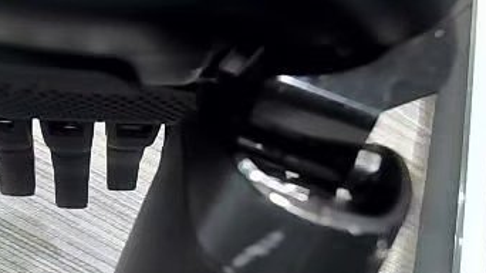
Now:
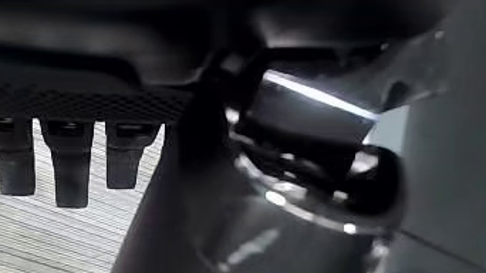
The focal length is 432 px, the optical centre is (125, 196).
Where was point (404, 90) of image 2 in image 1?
on the gripper
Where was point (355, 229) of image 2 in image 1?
on the gripper
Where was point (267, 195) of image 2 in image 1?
moved
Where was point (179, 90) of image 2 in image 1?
on the gripper
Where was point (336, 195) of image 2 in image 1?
on the gripper
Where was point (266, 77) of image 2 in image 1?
moved
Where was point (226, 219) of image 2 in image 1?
on the gripper
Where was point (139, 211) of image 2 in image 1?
on the gripper
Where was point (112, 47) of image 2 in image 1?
on the gripper
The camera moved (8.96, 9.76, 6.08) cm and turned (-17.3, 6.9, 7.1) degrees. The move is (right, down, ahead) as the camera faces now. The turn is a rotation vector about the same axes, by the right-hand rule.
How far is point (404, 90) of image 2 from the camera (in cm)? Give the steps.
Match in image 1: it moves with the camera, so can't triangulate
Depth ≈ 6.6 cm
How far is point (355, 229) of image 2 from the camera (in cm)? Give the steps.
Match in image 1: it moves with the camera, so can't triangulate
Depth ≈ 5.8 cm
